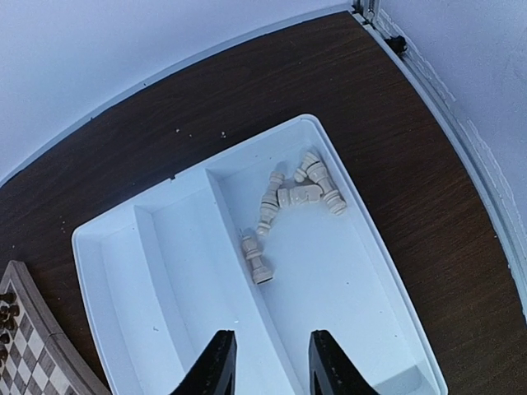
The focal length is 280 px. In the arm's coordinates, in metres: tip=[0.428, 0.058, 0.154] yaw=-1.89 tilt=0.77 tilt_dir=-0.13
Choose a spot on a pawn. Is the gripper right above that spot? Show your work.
Pawn: pixel (269, 207)
Spot straight below the gripper: (302, 313)
Gap right in the image ≈ -0.022 m
Gap up in the image ≈ 0.090 m
Image right, in the arm's axes = (cos(yaw), sin(yaw)) = (cos(-1.89), sin(-1.89)) = (-0.314, -0.949)
Image up, in the arm's axes = (-sin(yaw), cos(yaw)) = (0.949, -0.314)
Move = gap right × image right + gap up × image up = -0.022 × (-0.314, -0.949) + 0.090 × (0.949, -0.314) = (0.092, -0.007) m
Goal = tip + move = (0.428, 0.058) + (0.092, -0.007) = (0.520, 0.051) m
Length of the move = √(0.092² + (-0.007)²) = 0.092 m
Lined up (within 0.02 m)? 0.092 ≥ 0.02, so no
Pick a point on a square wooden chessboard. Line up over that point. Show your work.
Square wooden chessboard: pixel (67, 374)
Spot straight below the gripper: (302, 313)
Gap right in the image ≈ -0.257 m
Gap up in the image ≈ -0.096 m
Image right, in the arm's axes = (cos(yaw), sin(yaw)) = (cos(-1.89), sin(-1.89)) = (-0.314, -0.949)
Image up, in the arm's axes = (-sin(yaw), cos(yaw)) = (0.949, -0.314)
Move = gap right × image right + gap up × image up = -0.257 × (-0.314, -0.949) + (-0.096) × (0.949, -0.314) = (-0.010, 0.274) m
Goal = tip + move = (0.428, 0.058) + (-0.010, 0.274) = (0.418, 0.332) m
Length of the move = √((-0.010)² + 0.274²) = 0.274 m
Already lined up (within 0.02 m)? 0.274 ≥ 0.02, so no
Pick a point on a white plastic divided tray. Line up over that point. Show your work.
White plastic divided tray: pixel (163, 271)
Spot straight below the gripper: (302, 313)
Gap right in the image ≈ -0.128 m
Gap up in the image ≈ 0.036 m
Image right, in the arm's axes = (cos(yaw), sin(yaw)) = (cos(-1.89), sin(-1.89)) = (-0.314, -0.949)
Image up, in the arm's axes = (-sin(yaw), cos(yaw)) = (0.949, -0.314)
Move = gap right × image right + gap up × image up = -0.128 × (-0.314, -0.949) + 0.036 × (0.949, -0.314) = (0.074, 0.110) m
Goal = tip + move = (0.428, 0.058) + (0.074, 0.110) = (0.502, 0.168) m
Length of the move = √(0.074² + 0.110²) = 0.133 m
Already lined up (within 0.02 m)? 0.133 ≥ 0.02, so no
